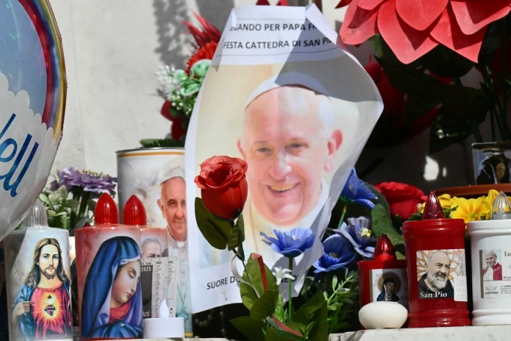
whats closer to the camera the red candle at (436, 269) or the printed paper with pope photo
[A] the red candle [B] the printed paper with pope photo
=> A
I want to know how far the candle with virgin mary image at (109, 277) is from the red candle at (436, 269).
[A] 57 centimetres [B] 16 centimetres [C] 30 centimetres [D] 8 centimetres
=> C
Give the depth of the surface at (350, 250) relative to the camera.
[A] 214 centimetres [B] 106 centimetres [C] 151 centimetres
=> C
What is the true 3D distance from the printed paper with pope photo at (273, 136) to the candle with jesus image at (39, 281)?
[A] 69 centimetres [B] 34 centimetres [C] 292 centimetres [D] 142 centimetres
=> B
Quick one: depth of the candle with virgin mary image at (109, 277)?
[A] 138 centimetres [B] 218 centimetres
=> A
